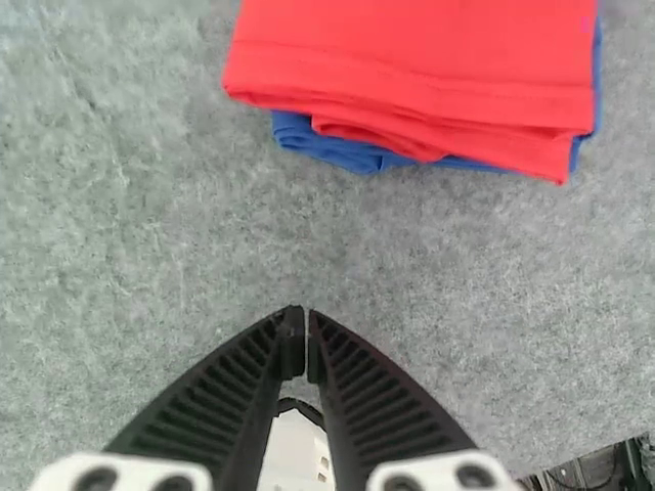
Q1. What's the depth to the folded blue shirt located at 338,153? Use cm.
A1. 21.7 cm

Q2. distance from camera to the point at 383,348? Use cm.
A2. 24.2 cm

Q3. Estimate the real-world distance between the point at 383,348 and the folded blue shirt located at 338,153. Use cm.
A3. 10.3 cm

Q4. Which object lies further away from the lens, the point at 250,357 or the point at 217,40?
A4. the point at 217,40

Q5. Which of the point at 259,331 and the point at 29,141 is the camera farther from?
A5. the point at 29,141

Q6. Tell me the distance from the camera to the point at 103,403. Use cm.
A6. 23.9 cm

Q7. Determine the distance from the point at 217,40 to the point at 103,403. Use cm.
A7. 19.0 cm

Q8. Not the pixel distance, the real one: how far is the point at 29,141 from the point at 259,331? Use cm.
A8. 17.5 cm

